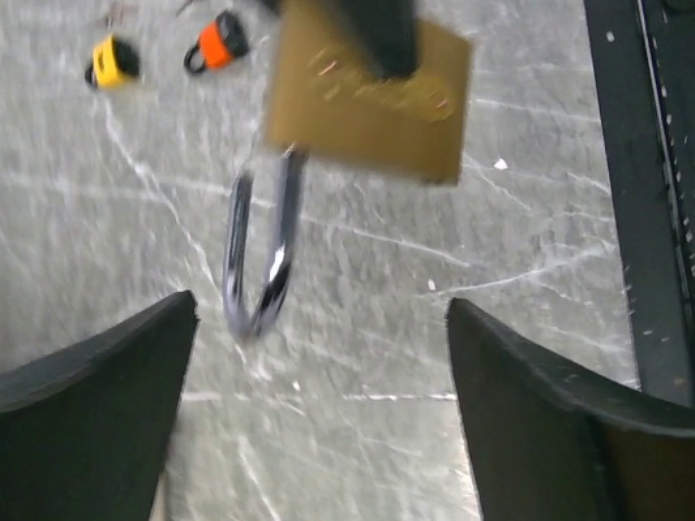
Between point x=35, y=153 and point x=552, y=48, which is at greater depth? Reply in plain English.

Comparing how far point x=35, y=153 and point x=552, y=48 are from the camera, the farther is point x=35, y=153.

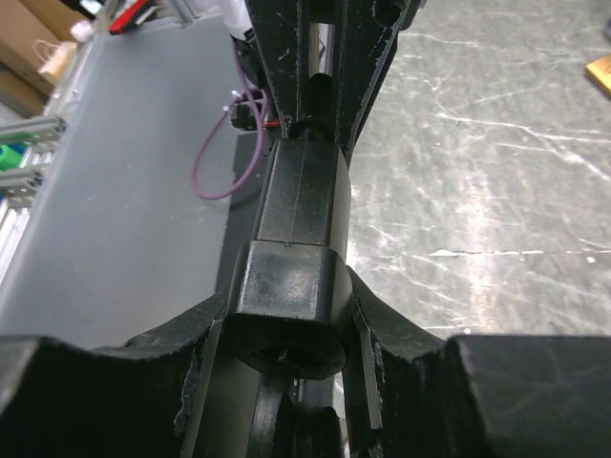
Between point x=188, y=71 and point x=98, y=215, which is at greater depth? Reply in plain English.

Comparing how far point x=188, y=71 and point x=98, y=215 are from the camera, the farther is point x=188, y=71.

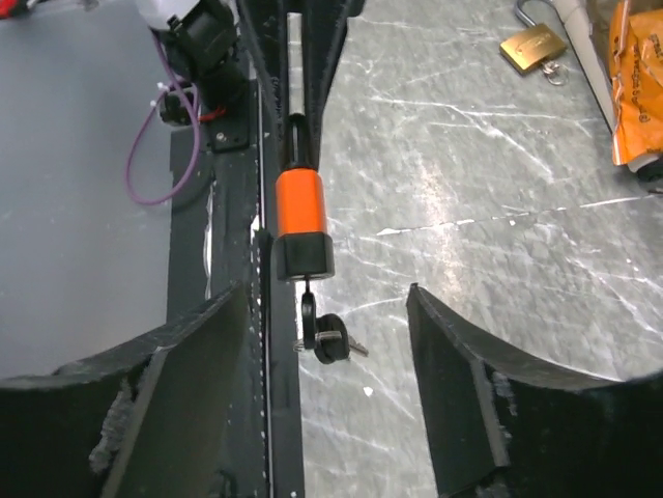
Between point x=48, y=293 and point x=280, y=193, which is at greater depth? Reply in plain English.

Comparing how far point x=48, y=293 and point x=280, y=193 are from the camera, the farther is point x=48, y=293.

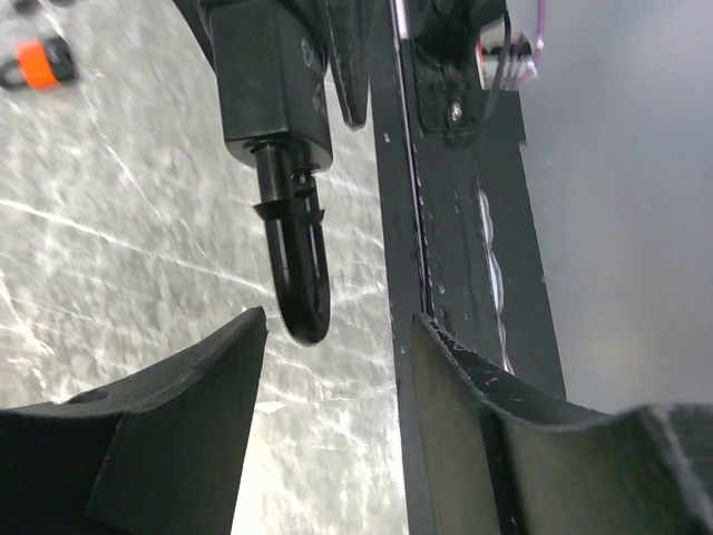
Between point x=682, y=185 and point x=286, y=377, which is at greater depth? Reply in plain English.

Comparing how far point x=682, y=185 and point x=286, y=377 are from the camera, the farther is point x=682, y=185.

